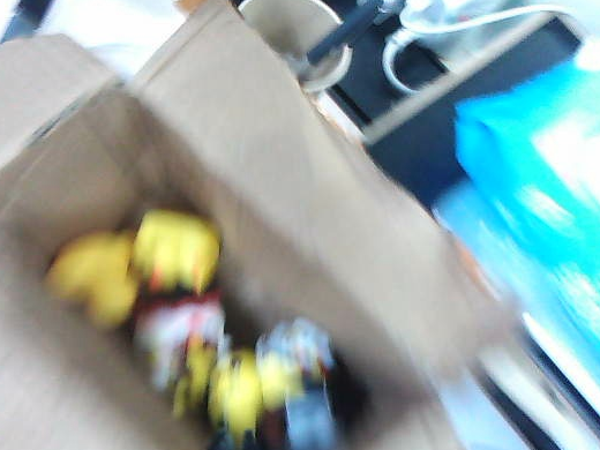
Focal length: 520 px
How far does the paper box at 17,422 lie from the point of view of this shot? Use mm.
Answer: 207 millimetres
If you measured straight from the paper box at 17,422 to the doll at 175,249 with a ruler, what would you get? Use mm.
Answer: 124 millimetres
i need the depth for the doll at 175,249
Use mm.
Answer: 305 millimetres
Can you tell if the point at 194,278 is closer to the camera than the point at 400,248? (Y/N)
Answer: N
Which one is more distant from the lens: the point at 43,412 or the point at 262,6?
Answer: the point at 262,6
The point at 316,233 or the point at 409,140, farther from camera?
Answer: the point at 409,140
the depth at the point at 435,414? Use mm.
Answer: 210 millimetres
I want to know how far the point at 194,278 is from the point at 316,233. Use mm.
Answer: 111 millimetres
